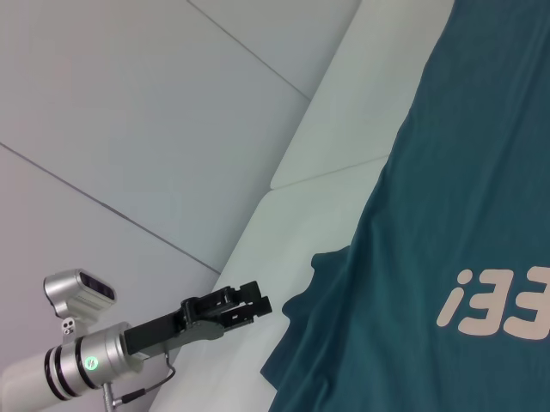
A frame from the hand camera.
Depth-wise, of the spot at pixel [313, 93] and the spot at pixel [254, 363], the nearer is the spot at pixel [254, 363].
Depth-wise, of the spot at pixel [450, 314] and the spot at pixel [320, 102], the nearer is the spot at pixel [450, 314].
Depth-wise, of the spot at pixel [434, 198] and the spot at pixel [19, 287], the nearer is the spot at pixel [434, 198].
